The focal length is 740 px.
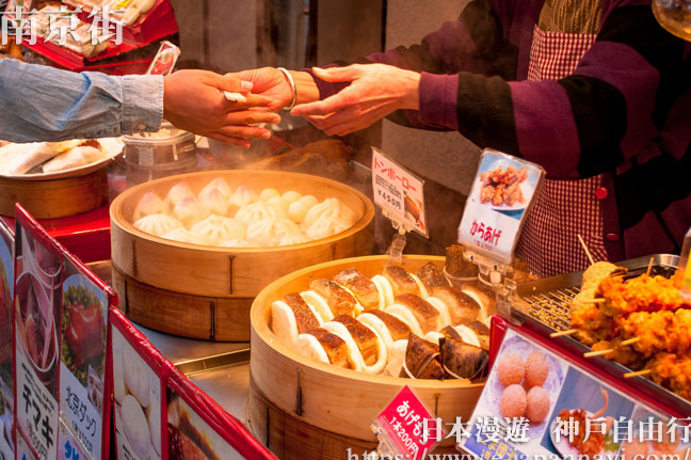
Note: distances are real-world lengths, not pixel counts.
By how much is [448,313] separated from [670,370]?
101cm

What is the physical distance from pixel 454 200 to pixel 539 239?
1.18 meters

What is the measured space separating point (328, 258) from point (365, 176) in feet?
3.90

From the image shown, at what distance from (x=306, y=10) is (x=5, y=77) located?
2288mm

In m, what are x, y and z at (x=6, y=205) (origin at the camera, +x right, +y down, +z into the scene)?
(-1.57, -0.11, 3.45)

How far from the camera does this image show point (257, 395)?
2.12 metres

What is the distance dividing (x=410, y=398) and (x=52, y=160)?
8.47ft

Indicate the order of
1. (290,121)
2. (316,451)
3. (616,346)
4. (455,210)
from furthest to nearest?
(290,121) > (455,210) > (316,451) > (616,346)

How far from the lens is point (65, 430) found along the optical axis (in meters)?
2.75

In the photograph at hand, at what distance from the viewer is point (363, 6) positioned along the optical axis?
172 inches

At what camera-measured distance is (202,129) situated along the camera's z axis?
9.36 ft

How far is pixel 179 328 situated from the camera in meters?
2.73

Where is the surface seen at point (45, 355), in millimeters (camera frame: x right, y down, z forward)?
(-1172, 491, 2894)

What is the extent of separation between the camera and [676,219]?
2.20m

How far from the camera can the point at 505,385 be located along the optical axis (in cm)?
159

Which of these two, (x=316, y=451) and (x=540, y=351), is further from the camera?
(x=316, y=451)

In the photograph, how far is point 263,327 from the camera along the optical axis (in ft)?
7.02

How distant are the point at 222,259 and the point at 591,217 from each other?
1.25 metres

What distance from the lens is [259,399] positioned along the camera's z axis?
210 centimetres

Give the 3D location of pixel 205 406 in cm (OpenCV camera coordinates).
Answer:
(-35, 44, 185)

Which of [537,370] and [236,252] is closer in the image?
[537,370]

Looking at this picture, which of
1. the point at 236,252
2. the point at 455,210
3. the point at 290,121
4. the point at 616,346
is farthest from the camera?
the point at 290,121

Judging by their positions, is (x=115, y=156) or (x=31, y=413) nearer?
(x=31, y=413)
